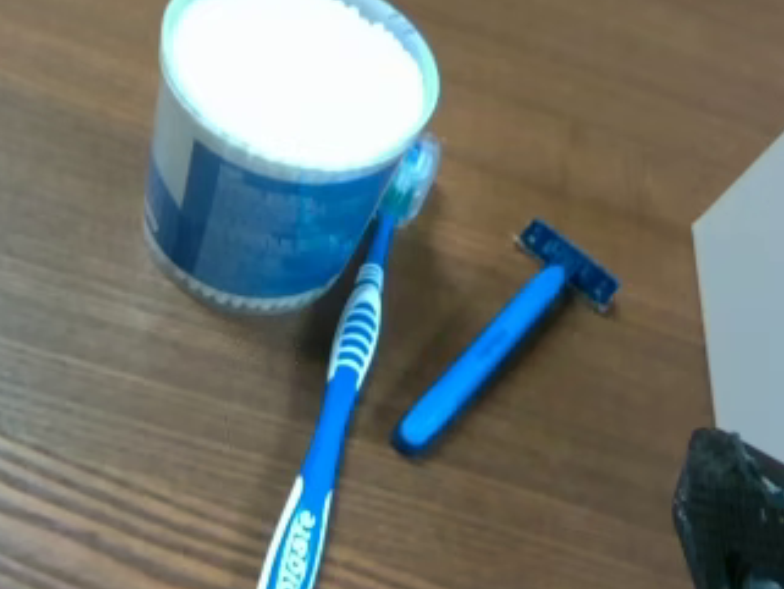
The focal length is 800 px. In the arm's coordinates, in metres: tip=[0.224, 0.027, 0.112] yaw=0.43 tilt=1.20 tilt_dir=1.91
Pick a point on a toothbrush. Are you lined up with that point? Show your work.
Toothbrush: at (291, 563)
Going straight down, the gripper lands: below the image
Offset right in the image ≈ 0.029 m
Offset up in the image ≈ 0.028 m
Image right, in the arm's axes = (cos(yaw), sin(yaw)) = (cos(0.43), sin(0.43)) = (0.909, 0.417)
Image up, in the arm's axes = (-sin(yaw), cos(yaw)) = (-0.417, 0.909)
Move = offset right * image right + offset up * image up = 0.029 * (0.909, 0.417) + 0.028 * (-0.417, 0.909) = (0.015, 0.038) m
Target = tip + move = (0.224, 0.027) + (0.015, 0.038) = (0.239, 0.065) m
Length of the move = sqrt(0.015^2 + 0.038^2) = 0.041 m
Lined up (within 0.02 m)? 0.041 >= 0.02, so no
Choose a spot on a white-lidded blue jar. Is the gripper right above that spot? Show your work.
White-lidded blue jar: at (255, 213)
Going straight down, the gripper lands: below the image
Offset right in the image ≈ 0.005 m
Offset up in the image ≈ 0.105 m
Image right, in the arm's axes = (cos(yaw), sin(yaw)) = (cos(0.43), sin(0.43)) = (0.909, 0.417)
Image up, in the arm's axes = (-sin(yaw), cos(yaw)) = (-0.417, 0.909)
Move = offset right * image right + offset up * image up = 0.005 * (0.909, 0.417) + 0.105 * (-0.417, 0.909) = (-0.039, 0.098) m
Target = tip + move = (0.224, 0.027) + (-0.039, 0.098) = (0.185, 0.125) m
Length of the move = sqrt((-0.039)^2 + 0.098^2) = 0.105 m
Lined up (within 0.02 m)? 0.105 >= 0.02, so no
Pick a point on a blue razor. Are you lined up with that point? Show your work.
Blue razor: at (570, 272)
Going straight down, the gripper lands: below the image
Offset right in the image ≈ 0.134 m
Offset up in the image ≈ 0.138 m
Image right, in the arm's axes = (cos(yaw), sin(yaw)) = (cos(0.43), sin(0.43)) = (0.909, 0.417)
Image up, in the arm's axes = (-sin(yaw), cos(yaw)) = (-0.417, 0.909)
Move = offset right * image right + offset up * image up = 0.134 * (0.909, 0.417) + 0.138 * (-0.417, 0.909) = (0.064, 0.181) m
Target = tip + move = (0.224, 0.027) + (0.064, 0.181) = (0.288, 0.208) m
Length of the move = sqrt(0.064^2 + 0.181^2) = 0.192 m
Lined up (within 0.02 m)? 0.192 >= 0.02, so no
